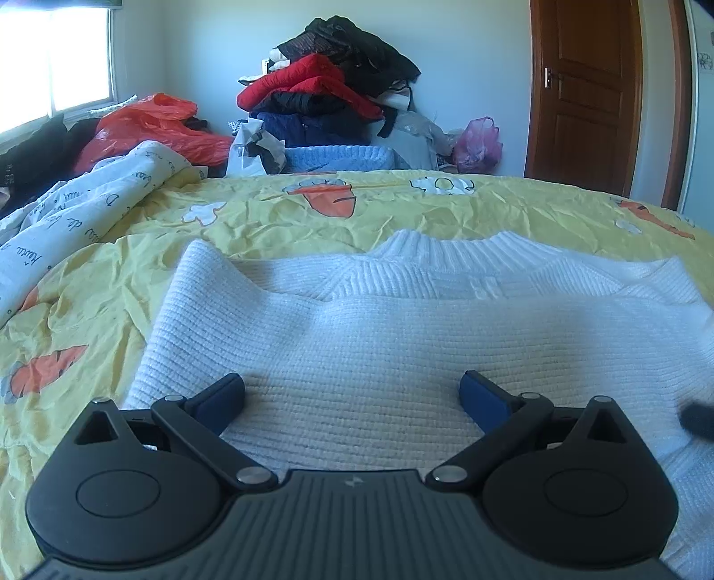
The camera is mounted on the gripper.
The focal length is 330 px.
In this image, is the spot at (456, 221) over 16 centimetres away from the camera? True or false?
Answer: True
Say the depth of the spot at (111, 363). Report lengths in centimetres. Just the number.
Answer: 17.4
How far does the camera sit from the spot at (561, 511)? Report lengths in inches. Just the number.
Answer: 1.6
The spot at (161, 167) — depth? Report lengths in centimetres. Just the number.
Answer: 43.3
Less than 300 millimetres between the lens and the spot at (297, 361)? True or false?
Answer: True
